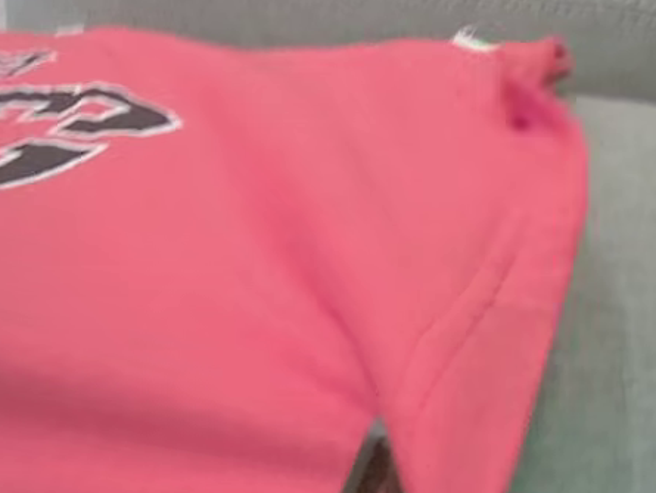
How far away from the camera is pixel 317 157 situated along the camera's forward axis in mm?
209

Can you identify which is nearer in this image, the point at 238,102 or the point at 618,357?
the point at 618,357

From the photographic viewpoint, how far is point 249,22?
44.0 cm

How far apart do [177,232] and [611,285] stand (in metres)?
0.128

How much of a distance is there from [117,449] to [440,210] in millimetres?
96

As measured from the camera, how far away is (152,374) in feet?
0.536

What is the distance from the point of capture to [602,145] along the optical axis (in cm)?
27.3

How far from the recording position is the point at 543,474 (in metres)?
0.173

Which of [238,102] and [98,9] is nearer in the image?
[238,102]

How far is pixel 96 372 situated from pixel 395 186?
3.49 inches

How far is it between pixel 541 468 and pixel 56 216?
5.68 inches

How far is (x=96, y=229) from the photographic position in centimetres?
20.3

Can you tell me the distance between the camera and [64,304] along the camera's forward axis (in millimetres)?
182

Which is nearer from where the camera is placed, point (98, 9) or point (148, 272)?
point (148, 272)

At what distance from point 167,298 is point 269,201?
0.040 meters

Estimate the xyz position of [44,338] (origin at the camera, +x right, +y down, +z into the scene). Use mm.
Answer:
(-64, 22, 173)

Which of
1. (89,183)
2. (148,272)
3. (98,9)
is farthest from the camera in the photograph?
(98,9)

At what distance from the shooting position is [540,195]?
196 millimetres

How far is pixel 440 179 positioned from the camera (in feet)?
0.662

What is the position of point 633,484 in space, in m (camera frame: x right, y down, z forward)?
(0.076, 0.059, 0.169)

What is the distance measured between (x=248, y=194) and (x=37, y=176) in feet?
0.202

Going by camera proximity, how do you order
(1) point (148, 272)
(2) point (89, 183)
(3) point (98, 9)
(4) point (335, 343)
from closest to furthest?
(4) point (335, 343) < (1) point (148, 272) < (2) point (89, 183) < (3) point (98, 9)

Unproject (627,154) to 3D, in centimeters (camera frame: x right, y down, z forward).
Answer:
(11.1, -3.4, 26.8)
